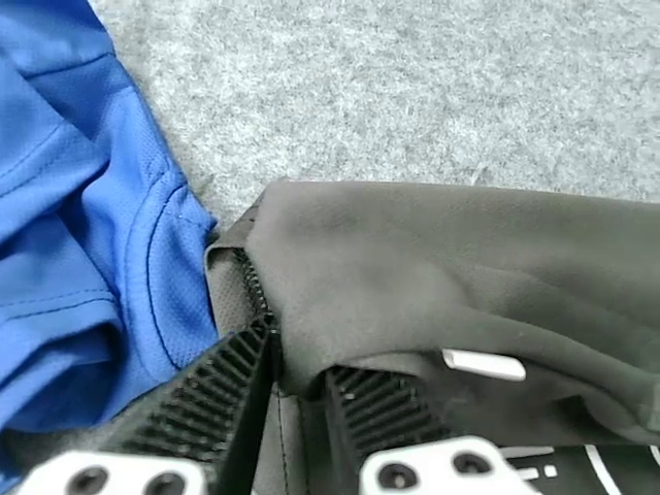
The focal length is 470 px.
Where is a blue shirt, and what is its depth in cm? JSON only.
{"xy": [83, 206], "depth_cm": 16.0}
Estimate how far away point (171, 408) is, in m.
0.089
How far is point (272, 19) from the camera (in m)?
0.201
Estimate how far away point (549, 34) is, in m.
0.194
